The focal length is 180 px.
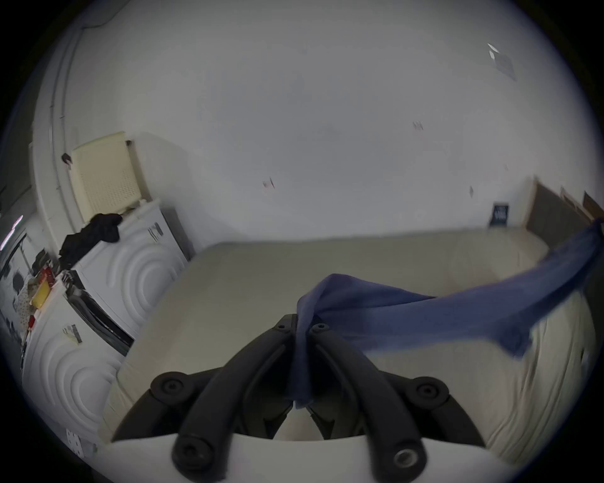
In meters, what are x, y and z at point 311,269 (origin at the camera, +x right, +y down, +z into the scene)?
(0.033, 0.095, 0.615)

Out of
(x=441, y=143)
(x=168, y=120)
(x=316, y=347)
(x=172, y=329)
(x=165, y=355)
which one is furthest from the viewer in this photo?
(x=168, y=120)

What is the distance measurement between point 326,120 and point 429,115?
0.420m

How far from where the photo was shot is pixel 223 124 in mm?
599

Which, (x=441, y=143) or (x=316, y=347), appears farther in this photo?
(x=441, y=143)

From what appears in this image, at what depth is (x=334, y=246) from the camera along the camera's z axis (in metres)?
0.713

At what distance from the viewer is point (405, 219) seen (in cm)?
71.7

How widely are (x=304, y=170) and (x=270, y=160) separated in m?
0.145

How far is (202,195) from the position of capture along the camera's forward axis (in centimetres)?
80.1

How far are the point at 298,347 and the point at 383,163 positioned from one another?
0.712 meters

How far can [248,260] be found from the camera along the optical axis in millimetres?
716

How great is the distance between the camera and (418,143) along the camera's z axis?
534 millimetres

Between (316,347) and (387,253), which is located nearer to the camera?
(316,347)

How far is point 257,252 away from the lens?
0.759 metres

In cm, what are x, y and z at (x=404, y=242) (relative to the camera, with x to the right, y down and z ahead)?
(41.2, 0.0, 64.7)

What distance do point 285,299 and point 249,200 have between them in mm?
492

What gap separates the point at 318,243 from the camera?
2.446 feet

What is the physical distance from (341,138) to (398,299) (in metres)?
0.631

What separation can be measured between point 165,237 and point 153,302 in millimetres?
339

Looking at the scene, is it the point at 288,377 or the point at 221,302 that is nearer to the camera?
the point at 288,377

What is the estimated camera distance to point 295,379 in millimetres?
79

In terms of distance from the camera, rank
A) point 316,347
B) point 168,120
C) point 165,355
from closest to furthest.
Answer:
point 316,347
point 165,355
point 168,120

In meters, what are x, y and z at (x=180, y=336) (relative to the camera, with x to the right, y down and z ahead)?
(-0.385, 0.297, 0.425)
